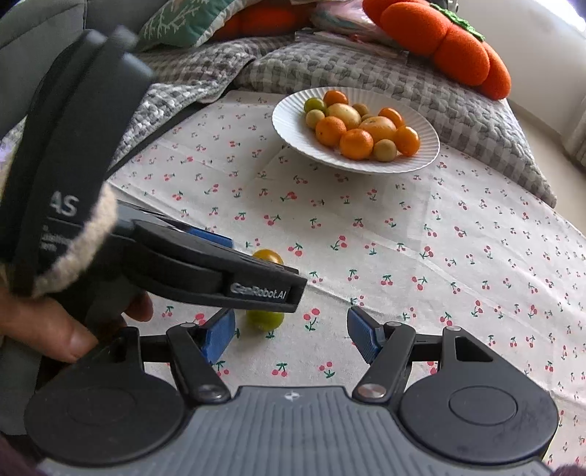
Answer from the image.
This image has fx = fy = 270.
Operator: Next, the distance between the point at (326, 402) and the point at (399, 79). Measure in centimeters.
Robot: Somewhere around 46.8 centimetres.
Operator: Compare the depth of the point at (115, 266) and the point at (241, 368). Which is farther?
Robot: The point at (241, 368), I'd say.
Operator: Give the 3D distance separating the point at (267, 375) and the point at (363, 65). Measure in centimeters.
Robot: They're about 47.1 centimetres apart.
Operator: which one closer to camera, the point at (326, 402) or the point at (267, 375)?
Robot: The point at (326, 402) is nearer.
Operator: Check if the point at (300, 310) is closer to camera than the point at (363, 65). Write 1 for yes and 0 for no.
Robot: 1
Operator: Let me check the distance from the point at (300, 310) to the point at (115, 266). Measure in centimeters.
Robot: approx 15.3 centimetres
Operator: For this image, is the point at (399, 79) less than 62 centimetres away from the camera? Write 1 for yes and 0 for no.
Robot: 1
